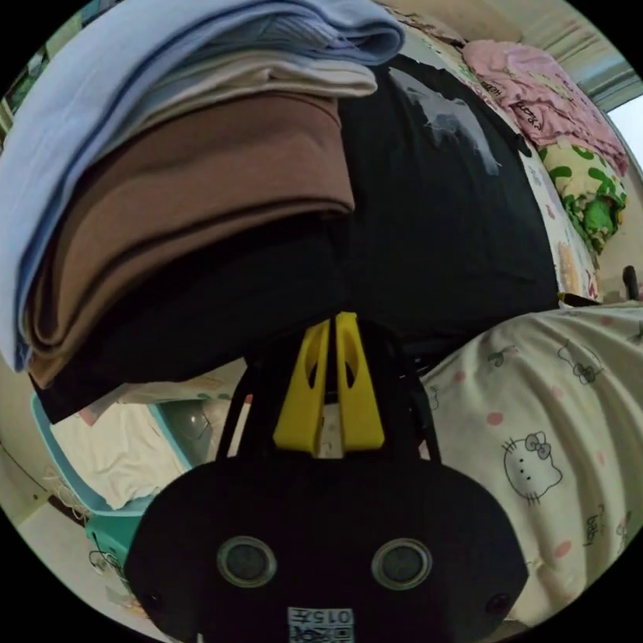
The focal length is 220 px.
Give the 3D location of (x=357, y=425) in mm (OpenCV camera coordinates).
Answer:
(11, 34, 66)

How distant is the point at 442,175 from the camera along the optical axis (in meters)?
0.279

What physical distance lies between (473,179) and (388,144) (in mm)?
192

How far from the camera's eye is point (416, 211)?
10.25 inches

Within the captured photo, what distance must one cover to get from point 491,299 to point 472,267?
0.208 feet

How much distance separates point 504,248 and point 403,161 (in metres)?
0.243

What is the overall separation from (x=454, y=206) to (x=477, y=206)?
71 mm

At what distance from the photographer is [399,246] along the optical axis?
9.91 inches

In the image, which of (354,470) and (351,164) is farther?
(351,164)

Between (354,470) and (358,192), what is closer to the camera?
(354,470)

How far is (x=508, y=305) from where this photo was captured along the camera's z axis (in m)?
0.293

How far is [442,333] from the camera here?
0.866 ft

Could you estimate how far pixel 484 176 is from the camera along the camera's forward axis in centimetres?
31.2

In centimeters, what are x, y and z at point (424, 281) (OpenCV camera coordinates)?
(13.2, -5.1, 25.8)

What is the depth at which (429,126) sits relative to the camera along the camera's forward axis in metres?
0.288

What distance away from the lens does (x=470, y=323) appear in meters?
0.270

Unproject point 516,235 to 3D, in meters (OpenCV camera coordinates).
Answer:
(0.406, -0.175, 0.322)

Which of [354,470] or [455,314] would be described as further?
[455,314]

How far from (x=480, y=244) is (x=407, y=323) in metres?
0.205

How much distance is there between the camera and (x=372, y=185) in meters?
0.248

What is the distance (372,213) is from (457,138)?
34.1 centimetres
